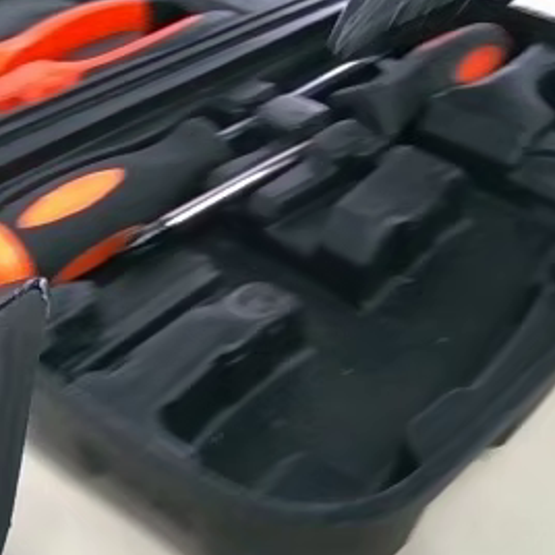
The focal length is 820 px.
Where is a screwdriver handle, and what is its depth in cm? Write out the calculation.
Location: (88, 212)
Edges: (72, 174), (117, 254)
Size in the image = sqrt((117 - 72)**2 + (254 - 174)**2) = 92 px
True size ~ 2.3 cm
Depth = focal length * true size / size in the image = 820 * 2.3 / 92 = 20.5 cm
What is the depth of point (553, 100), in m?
0.269
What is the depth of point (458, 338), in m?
0.190
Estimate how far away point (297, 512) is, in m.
0.131
